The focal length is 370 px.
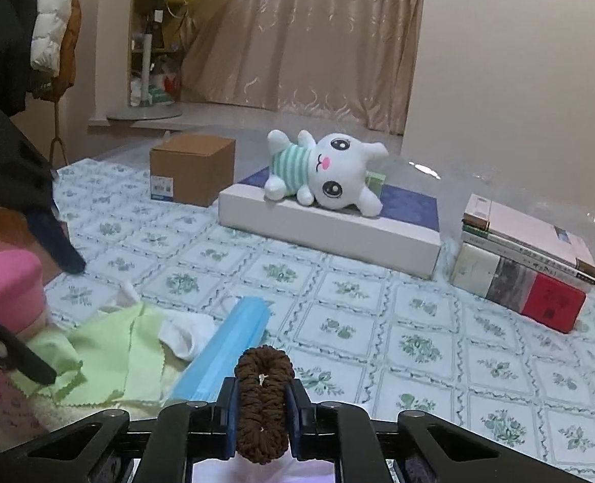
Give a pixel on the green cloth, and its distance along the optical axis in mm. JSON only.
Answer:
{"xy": [110, 352], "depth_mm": 250}

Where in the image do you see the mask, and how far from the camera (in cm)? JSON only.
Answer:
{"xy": [227, 347], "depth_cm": 29.3}

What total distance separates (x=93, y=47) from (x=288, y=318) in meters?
1.78

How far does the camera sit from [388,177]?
3.405ft

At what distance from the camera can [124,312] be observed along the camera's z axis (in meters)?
0.31

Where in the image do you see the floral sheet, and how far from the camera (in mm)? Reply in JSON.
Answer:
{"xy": [416, 342], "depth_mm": 410}

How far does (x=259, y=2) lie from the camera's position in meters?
1.95

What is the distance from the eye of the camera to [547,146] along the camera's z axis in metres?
1.16

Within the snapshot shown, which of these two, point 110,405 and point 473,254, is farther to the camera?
point 473,254

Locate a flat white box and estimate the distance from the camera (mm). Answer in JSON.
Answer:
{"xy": [329, 235], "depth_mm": 573}

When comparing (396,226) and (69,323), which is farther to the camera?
(396,226)

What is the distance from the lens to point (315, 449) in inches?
3.33

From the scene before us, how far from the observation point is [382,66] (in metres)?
1.86

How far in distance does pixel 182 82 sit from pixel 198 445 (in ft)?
8.23

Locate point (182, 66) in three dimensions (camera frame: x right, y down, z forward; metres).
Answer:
(-0.696, -1.143, 2.176)

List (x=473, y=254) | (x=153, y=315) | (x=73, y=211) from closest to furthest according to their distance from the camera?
(x=153, y=315) → (x=473, y=254) → (x=73, y=211)

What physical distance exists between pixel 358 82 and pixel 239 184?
1624mm

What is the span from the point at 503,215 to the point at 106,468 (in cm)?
64.4

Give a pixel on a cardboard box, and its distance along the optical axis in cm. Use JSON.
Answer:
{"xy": [194, 167], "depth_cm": 66.5}

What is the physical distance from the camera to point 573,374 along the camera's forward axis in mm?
377

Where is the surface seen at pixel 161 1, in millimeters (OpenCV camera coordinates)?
(-607, -1193, 1492)

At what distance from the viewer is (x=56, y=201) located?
0.65 m

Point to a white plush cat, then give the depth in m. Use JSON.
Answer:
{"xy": [329, 169], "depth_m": 0.560}
